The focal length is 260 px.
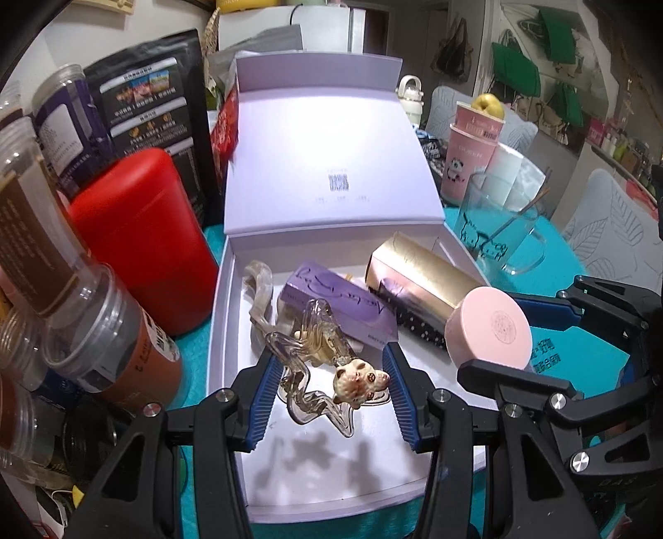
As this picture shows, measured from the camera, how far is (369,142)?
256mm

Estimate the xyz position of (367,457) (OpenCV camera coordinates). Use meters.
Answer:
(0.027, 0.127, 0.149)

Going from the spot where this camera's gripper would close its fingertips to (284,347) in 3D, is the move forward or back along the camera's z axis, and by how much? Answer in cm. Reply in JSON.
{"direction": "back", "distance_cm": 3.1}

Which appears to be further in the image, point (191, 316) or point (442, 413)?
point (191, 316)

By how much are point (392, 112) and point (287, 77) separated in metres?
0.149

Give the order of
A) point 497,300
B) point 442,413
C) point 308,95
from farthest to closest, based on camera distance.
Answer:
1. point 308,95
2. point 497,300
3. point 442,413

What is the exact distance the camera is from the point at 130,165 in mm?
126

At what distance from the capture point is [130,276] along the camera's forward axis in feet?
0.462

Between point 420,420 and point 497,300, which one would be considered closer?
point 420,420

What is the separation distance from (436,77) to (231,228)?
8.649ft

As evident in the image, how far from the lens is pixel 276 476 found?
0.136 metres

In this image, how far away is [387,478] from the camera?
0.138 m

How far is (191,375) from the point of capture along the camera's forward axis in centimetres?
18.6

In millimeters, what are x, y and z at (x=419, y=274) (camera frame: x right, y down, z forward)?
(69, -5, 189)

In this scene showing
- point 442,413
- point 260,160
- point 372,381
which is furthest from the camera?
point 260,160

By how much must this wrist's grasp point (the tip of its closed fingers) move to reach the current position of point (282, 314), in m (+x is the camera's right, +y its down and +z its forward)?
(-0.035, -0.010, 0.057)

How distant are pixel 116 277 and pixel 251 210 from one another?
0.443ft

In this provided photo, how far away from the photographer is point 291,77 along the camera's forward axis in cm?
25.7

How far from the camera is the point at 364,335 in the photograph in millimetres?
176

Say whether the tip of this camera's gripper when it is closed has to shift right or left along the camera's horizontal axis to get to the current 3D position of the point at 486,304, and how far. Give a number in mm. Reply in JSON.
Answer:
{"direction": "right", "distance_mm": 77}

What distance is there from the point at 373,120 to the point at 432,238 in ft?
0.531

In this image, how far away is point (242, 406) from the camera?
7.2cm

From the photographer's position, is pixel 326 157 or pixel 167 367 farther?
pixel 326 157

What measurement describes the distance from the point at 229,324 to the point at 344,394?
13.5 cm

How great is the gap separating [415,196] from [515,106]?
6.453 feet

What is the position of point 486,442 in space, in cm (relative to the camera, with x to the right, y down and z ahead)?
(5.2, 5.4, 6.0)

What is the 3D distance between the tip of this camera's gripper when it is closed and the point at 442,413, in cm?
7.3
